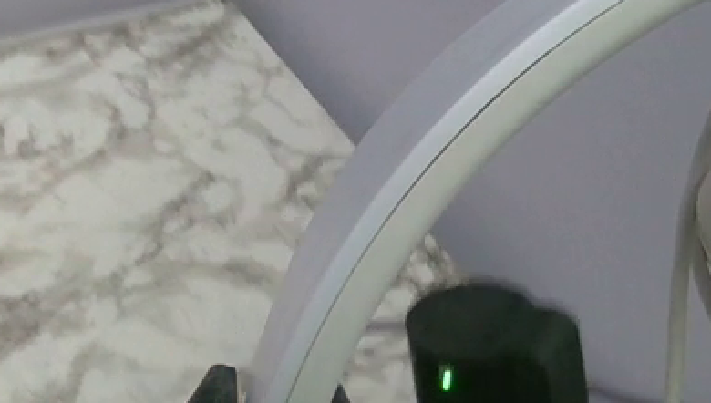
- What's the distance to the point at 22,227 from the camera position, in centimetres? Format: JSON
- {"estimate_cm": 59.2}
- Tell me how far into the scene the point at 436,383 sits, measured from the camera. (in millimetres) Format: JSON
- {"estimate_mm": 326}
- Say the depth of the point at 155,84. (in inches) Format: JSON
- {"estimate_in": 29.5}
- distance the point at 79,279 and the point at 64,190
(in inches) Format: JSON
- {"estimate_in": 3.3}
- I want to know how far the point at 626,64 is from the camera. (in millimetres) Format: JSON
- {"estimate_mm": 654}
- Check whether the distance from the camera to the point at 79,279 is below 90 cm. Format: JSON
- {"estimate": true}
